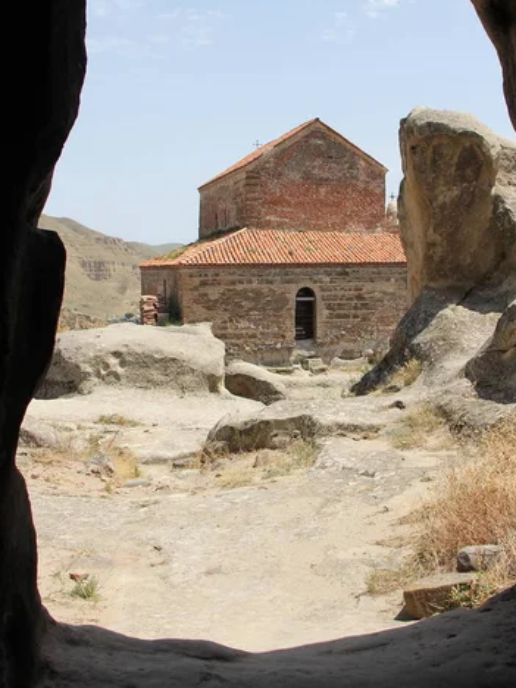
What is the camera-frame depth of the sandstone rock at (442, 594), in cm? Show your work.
Edges: (402, 606), (476, 581)
Actual span across the view ≈ 38.1 cm
Span in the image = √((476 - 402)² + (606 - 581)²) = 78 px
Focal length ≈ 850 px
Depth = focal length × actual span / span in the image = 850 × 38.1 / 78 = 415.2 cm
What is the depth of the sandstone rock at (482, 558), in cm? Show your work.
Edges: (456, 557), (502, 554)
Actual span across the view ≈ 23.4 cm
Span in the image = √((502 - 456)² + (557 - 554)²) = 46 px
Depth = focal length × actual span / span in the image = 850 × 23.4 / 46 = 432.4 cm
